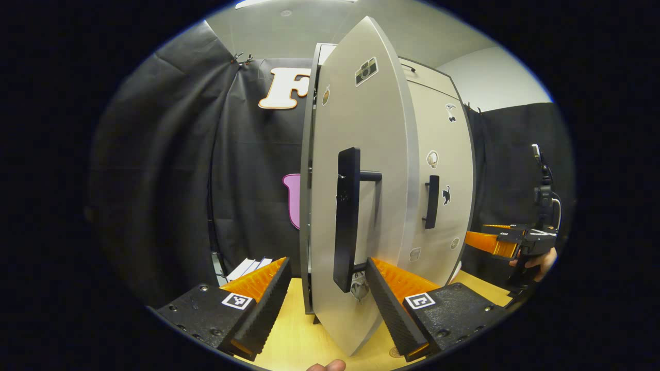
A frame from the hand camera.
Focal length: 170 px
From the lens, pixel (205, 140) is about 467mm away.
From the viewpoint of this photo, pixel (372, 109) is 147mm away.
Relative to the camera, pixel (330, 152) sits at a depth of 248mm.
